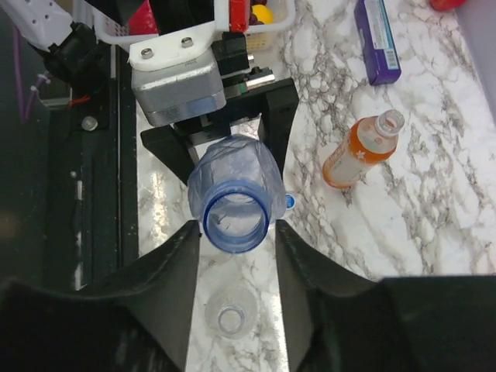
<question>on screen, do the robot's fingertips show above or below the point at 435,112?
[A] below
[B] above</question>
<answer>A</answer>
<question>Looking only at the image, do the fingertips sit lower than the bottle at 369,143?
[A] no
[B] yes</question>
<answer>B</answer>
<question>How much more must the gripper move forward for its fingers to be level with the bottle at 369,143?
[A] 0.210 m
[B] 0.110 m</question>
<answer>A</answer>
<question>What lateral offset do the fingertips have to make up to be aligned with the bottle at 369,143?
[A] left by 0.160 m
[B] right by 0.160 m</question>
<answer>B</answer>
